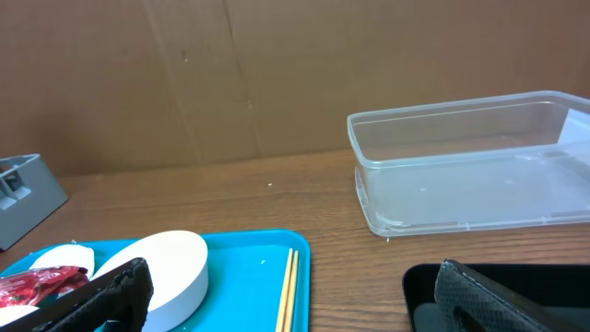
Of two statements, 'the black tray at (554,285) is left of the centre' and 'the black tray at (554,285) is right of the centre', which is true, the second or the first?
The second
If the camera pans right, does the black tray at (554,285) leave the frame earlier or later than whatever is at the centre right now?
Later
